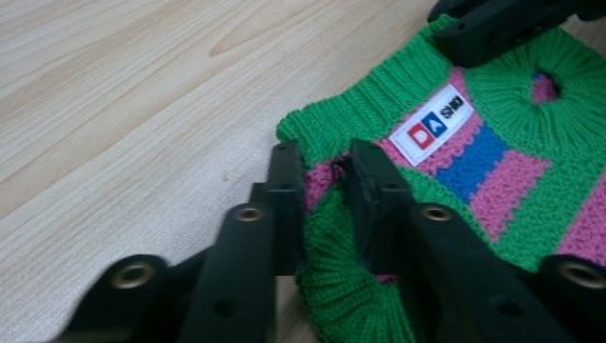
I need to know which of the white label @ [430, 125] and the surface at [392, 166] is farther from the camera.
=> The white label @ [430, 125]
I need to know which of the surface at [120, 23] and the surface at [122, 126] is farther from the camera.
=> The surface at [120, 23]
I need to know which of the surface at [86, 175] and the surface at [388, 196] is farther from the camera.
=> The surface at [86, 175]
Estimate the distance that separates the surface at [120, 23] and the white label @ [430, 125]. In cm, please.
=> 14.4 cm
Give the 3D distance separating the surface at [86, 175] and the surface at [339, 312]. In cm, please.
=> 9.9 cm
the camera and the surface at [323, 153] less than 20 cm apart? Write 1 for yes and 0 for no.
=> 1
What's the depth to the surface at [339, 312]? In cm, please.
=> 8.3 cm
